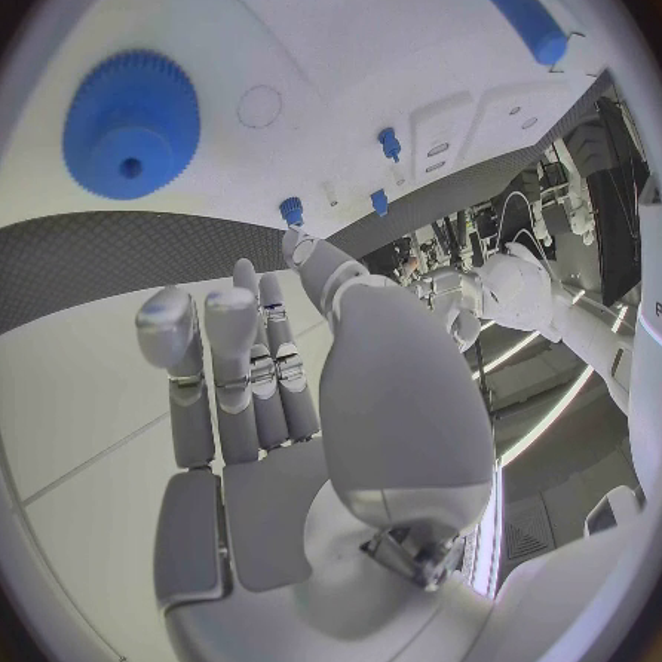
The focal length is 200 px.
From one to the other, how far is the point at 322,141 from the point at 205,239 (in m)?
0.127

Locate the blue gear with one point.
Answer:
(132, 122)

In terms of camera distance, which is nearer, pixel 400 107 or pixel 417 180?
pixel 400 107

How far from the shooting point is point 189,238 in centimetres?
14.3

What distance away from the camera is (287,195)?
0.164 meters

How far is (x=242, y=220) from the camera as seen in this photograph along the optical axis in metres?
0.166

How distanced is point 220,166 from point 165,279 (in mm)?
154

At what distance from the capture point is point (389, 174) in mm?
192

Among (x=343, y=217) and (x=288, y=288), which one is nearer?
(x=343, y=217)

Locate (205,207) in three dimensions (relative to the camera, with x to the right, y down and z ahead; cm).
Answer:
(-9.4, -7.4, 12.2)

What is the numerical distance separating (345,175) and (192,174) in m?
0.135

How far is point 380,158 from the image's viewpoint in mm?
158

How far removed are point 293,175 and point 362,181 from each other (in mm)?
86

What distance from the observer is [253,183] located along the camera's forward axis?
12.8 cm

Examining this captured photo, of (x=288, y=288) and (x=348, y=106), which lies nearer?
(x=348, y=106)

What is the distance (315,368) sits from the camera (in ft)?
4.113

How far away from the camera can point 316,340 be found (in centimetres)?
128.8

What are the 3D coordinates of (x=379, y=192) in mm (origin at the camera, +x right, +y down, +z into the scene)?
(61, -138, 224)
